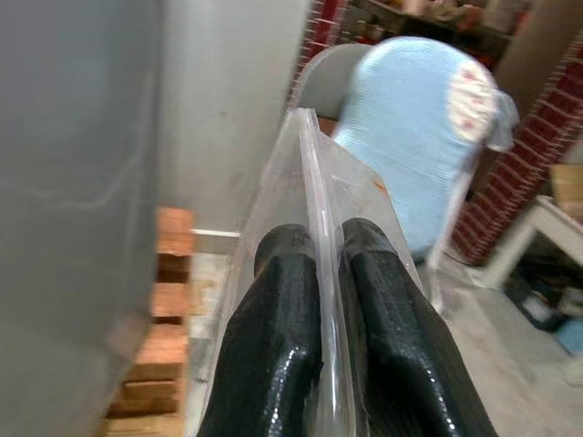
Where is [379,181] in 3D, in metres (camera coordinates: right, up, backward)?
(0.044, 0.016, -0.182)

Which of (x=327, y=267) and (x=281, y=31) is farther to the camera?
(x=281, y=31)

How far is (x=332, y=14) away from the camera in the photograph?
2.728 ft

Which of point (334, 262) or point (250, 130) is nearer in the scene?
point (334, 262)

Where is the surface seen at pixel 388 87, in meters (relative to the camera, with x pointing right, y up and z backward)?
(0.198, 0.255, -0.738)

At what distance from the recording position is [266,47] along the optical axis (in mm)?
880

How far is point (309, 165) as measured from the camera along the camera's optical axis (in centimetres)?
11.2

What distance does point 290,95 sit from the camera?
94.7cm

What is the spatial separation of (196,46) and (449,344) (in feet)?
3.05

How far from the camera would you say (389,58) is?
2.416 ft

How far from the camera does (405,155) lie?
0.74 m

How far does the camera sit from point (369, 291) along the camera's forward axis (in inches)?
2.65

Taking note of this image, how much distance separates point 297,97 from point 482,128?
39.1cm

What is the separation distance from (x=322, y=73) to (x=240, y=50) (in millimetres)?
218

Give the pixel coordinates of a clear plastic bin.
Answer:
[311, 182]

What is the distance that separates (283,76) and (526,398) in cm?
111.1

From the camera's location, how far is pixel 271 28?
2.821ft
